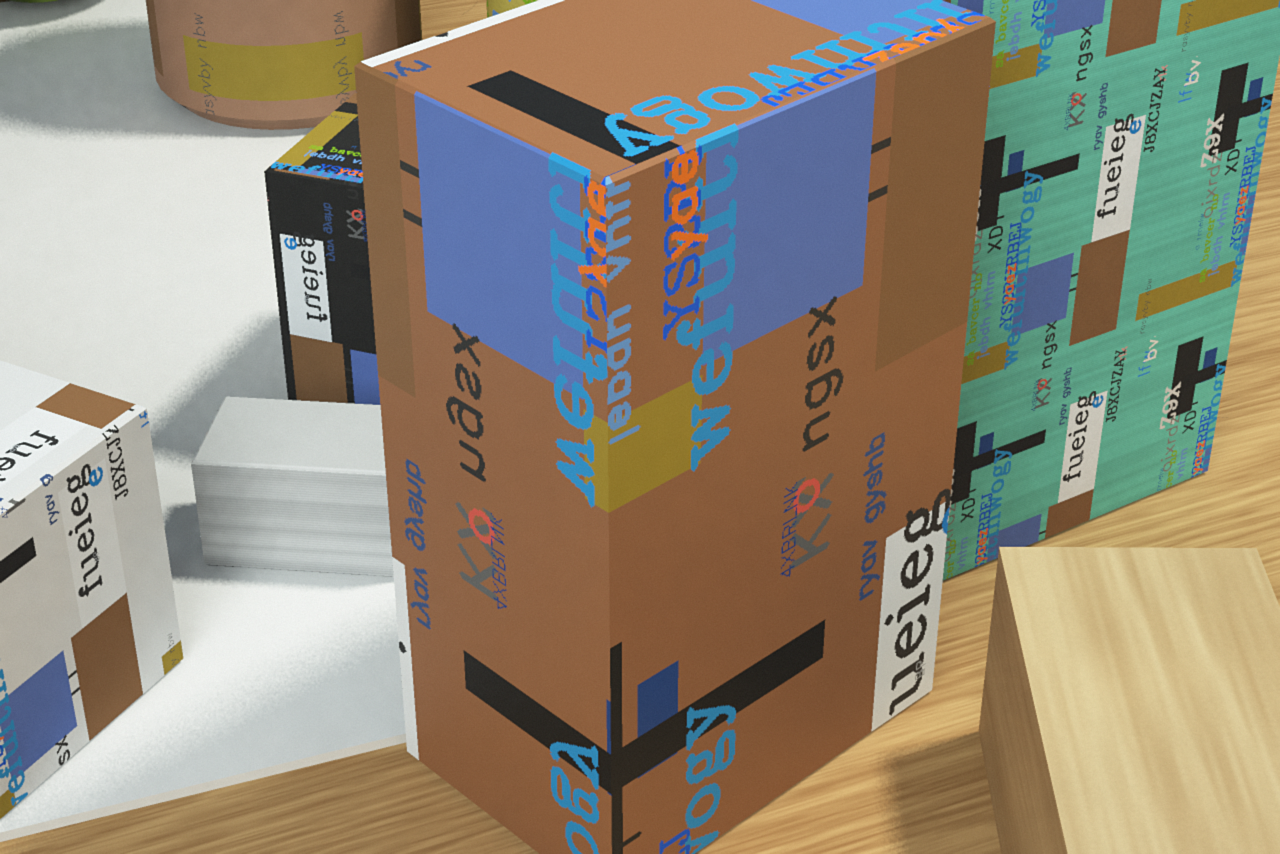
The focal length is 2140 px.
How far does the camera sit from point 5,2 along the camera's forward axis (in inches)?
30.41

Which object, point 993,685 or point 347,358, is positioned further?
point 347,358

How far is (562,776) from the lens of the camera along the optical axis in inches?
15.46

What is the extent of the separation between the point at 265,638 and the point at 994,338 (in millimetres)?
169

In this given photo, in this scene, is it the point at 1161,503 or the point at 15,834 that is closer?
the point at 15,834

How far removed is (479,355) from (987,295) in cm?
13.3

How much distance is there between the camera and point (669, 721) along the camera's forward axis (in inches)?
15.21

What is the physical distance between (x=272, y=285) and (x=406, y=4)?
0.435 feet

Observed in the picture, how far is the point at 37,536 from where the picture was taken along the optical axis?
1.321 feet

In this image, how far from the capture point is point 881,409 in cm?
39.4

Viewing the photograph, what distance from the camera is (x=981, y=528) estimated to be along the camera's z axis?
0.483 meters

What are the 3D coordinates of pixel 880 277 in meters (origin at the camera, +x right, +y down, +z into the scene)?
(0.042, -0.026, 0.377)

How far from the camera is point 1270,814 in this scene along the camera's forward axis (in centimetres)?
35.3

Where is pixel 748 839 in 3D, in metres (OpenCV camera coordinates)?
(0.021, 0.080, 0.415)

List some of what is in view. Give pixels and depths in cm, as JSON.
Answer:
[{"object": "block", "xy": [294, 487], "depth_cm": 47.1}]

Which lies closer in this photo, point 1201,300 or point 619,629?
point 619,629

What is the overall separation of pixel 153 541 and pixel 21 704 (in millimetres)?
43

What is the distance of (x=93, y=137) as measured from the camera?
677 millimetres
